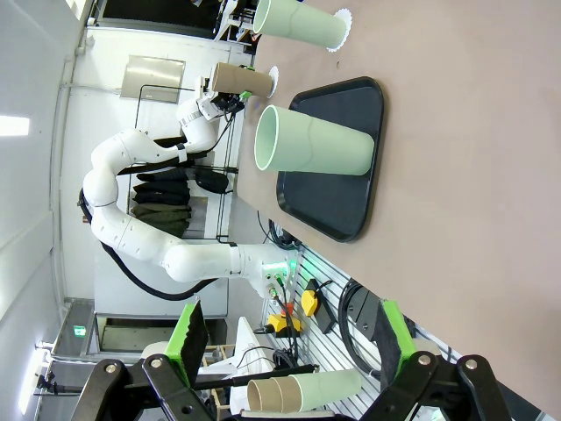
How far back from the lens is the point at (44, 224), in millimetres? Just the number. 3184
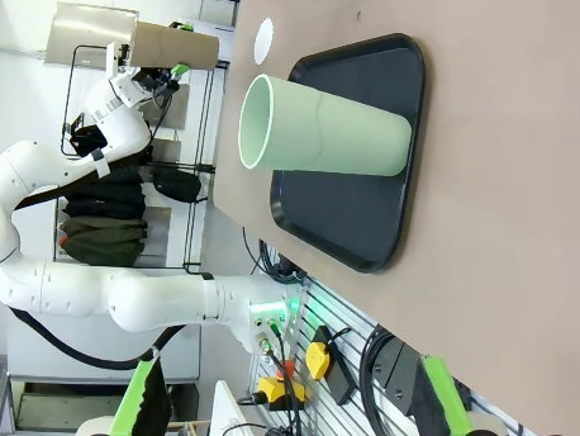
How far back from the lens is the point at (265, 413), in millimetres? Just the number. 1019
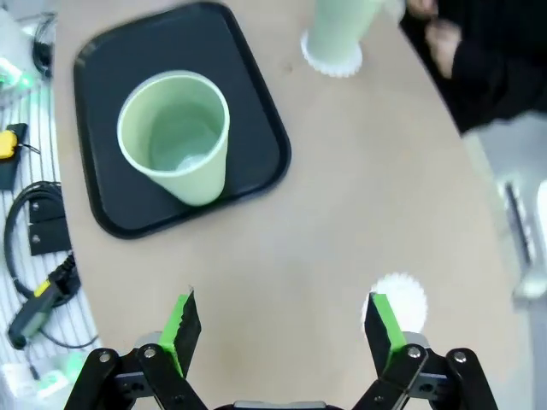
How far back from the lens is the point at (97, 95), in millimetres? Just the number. 381
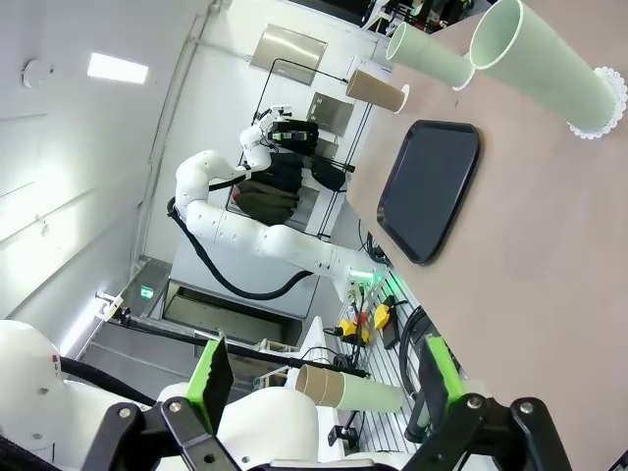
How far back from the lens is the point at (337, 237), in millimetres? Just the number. 4477
